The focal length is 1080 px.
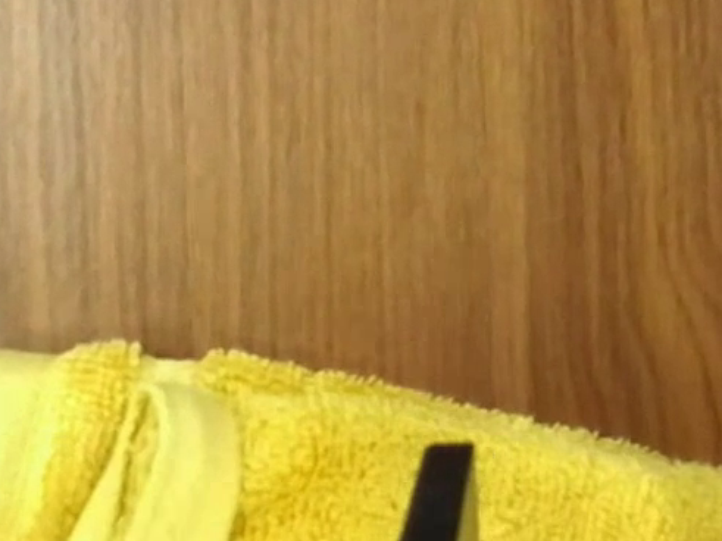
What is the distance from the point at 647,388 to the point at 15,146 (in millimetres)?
152

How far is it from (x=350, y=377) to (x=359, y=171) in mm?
48

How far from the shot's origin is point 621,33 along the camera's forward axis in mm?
266

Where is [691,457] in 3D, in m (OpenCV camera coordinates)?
(0.084, 0.048, 0.264)

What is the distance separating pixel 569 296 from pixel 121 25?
0.380 ft

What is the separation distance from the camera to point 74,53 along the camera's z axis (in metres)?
0.250

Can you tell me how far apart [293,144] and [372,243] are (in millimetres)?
28

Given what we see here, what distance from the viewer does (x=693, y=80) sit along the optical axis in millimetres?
268

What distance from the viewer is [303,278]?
0.832ft

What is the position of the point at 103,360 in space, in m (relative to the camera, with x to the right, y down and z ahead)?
(-0.049, 0.018, 0.227)

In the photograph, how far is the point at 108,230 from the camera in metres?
0.249

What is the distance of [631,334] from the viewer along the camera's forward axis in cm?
26.3

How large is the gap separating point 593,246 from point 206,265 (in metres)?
0.091

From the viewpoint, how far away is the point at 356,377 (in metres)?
0.247

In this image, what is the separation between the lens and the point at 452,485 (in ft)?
0.451

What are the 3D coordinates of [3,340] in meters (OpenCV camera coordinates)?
(-0.072, 0.015, 0.245)

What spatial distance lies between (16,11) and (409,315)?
0.337 ft

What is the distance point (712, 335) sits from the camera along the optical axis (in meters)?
0.266
